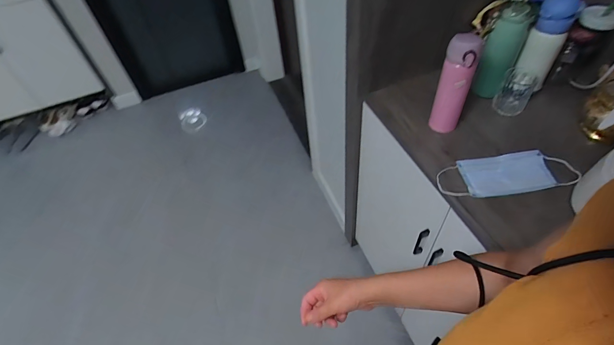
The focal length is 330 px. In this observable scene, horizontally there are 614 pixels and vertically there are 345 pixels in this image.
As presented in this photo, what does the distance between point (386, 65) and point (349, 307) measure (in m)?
0.798

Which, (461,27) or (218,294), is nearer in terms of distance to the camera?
(461,27)

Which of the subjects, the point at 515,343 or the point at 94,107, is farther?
the point at 94,107

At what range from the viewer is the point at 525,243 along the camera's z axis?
1.993ft

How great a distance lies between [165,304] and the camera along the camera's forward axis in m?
1.898

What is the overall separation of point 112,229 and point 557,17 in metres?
2.090

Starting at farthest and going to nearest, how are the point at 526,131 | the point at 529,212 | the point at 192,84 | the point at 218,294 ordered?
the point at 192,84, the point at 218,294, the point at 526,131, the point at 529,212

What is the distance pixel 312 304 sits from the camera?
21.77 inches

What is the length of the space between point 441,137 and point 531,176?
189 mm

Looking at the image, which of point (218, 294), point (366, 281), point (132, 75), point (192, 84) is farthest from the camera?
point (192, 84)

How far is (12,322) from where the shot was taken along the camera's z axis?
1.663m

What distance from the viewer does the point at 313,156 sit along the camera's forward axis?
1722mm

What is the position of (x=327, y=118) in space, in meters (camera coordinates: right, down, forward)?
(0.091, -0.244, 1.519)

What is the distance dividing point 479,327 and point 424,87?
2.240ft

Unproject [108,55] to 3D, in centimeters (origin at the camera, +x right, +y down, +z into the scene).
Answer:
(-125.2, -74.1, 211.1)

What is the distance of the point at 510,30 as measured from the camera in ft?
2.286

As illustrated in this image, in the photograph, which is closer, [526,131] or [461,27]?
[526,131]

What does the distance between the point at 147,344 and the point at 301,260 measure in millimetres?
965

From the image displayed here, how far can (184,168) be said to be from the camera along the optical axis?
203.1 cm

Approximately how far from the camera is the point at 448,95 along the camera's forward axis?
704mm

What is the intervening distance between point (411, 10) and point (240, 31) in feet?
5.469

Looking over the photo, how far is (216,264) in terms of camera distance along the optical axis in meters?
1.906

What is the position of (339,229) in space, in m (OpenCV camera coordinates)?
(0.162, 0.280, 1.648)
